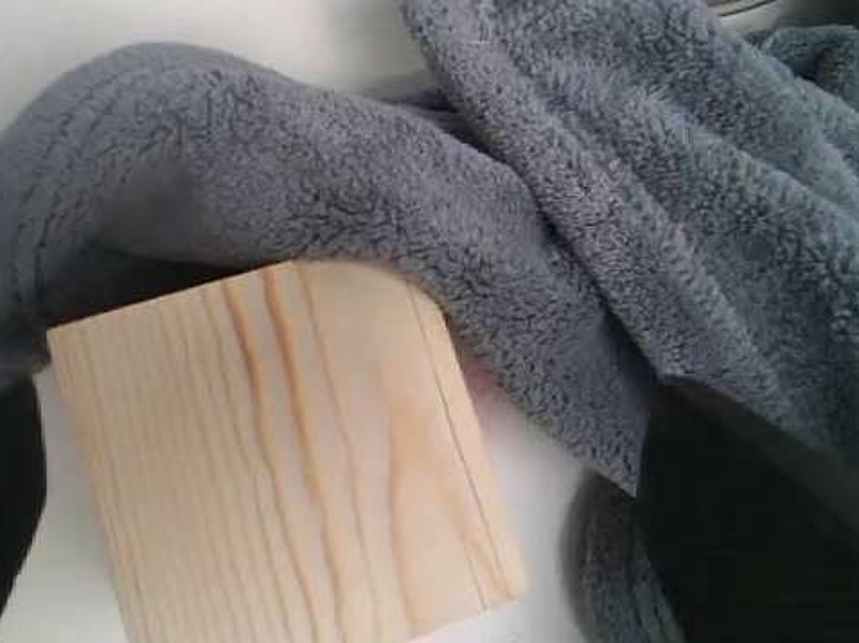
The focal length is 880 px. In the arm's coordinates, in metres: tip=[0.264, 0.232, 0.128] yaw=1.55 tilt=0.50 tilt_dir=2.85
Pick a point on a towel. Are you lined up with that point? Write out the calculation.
Towel: at (631, 193)
Where the gripper would land: (288, 439)
Offset right in the picture ≈ 0.080 m
Offset up in the picture ≈ 0.057 m
Picture right, in the arm's axes = (cos(yaw), sin(yaw)) = (cos(1.55), sin(1.55)) = (0.021, 1.000)
Picture up, in the arm's axes = (-sin(yaw), cos(yaw)) = (-1.000, 0.021)
Move = offset right · picture right + offset up · picture up = 0.080 · (0.021, 1.000) + 0.057 · (-1.000, 0.021) = (-0.055, 0.081) m
Target = tip + move = (0.264, 0.232) + (-0.055, 0.081) = (0.209, 0.313) m
Distance to move = √((-0.055)² + 0.081²) = 0.098 m
Lined up (within 0.02 m)? 0.098 ≥ 0.02, so no
